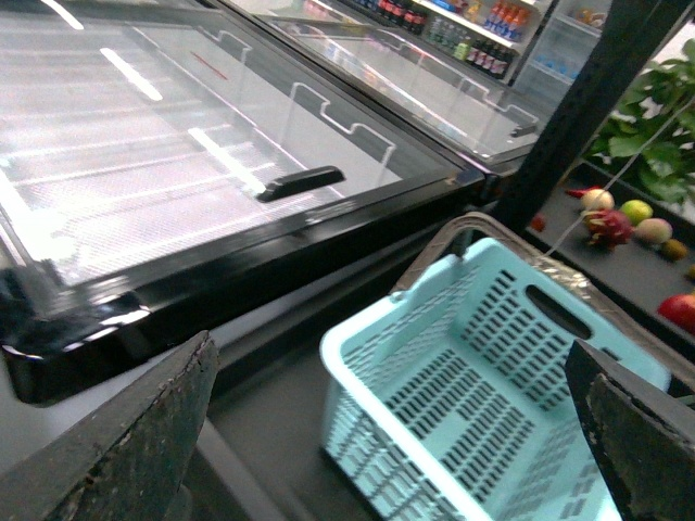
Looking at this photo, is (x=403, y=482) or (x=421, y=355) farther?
(x=421, y=355)

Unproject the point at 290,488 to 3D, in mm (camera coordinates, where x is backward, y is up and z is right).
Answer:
(-481, -249, -63)

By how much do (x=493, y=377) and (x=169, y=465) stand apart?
698mm

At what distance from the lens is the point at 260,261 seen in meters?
0.524

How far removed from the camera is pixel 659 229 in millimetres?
1297

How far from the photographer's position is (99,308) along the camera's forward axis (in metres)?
0.405

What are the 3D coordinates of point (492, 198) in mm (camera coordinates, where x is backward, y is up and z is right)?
(-1001, 158, 336)

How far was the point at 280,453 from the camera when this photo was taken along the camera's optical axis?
0.509 meters

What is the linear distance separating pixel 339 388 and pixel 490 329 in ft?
1.205

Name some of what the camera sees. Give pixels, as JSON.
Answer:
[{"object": "glass-topped freezer", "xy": [163, 163]}]

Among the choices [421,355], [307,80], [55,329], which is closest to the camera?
[55,329]

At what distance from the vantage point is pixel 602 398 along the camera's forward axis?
87 millimetres

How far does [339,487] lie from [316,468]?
0.034m

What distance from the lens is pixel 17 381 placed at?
37.0 centimetres

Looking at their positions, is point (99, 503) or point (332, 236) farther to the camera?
point (332, 236)

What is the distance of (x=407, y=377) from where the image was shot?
657 mm

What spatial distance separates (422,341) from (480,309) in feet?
0.407

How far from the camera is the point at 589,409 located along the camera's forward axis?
0.091m
